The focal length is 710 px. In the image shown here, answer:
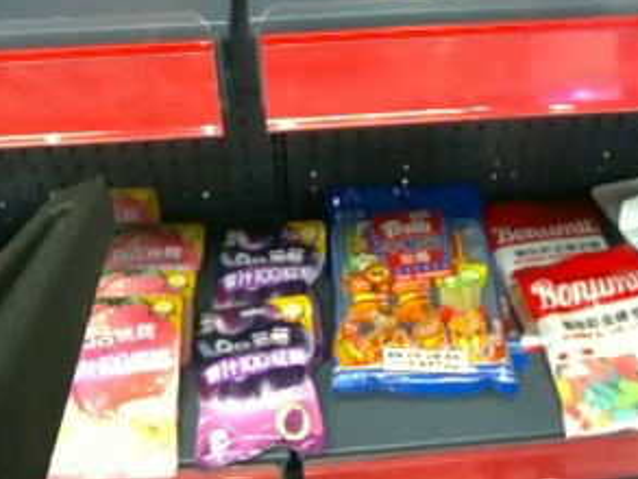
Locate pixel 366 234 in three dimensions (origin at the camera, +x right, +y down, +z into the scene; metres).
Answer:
(0.051, -0.004, 0.704)

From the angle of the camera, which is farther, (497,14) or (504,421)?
(504,421)

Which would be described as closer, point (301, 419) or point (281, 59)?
point (281, 59)

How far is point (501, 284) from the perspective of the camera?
67.7 cm

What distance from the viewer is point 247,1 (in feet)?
1.06

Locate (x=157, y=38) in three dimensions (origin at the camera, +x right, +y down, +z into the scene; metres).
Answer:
(-0.064, -0.081, 0.289)

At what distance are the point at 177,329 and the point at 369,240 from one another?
0.666 ft

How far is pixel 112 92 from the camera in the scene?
0.29m

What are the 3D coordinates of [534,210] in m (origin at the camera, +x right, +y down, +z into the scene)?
(0.237, -0.030, 0.761)

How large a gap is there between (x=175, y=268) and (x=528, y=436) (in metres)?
0.37

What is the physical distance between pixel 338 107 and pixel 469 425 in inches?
15.56

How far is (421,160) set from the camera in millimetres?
739

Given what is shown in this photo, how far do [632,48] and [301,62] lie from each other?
0.14 m

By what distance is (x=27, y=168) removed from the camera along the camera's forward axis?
0.71m

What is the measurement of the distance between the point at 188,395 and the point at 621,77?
0.46 metres

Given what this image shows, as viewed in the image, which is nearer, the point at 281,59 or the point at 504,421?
the point at 281,59

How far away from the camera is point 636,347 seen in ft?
2.03

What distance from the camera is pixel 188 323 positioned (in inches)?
26.22

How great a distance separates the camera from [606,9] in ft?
0.94

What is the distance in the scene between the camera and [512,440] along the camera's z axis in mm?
596

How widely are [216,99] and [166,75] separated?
0.02m
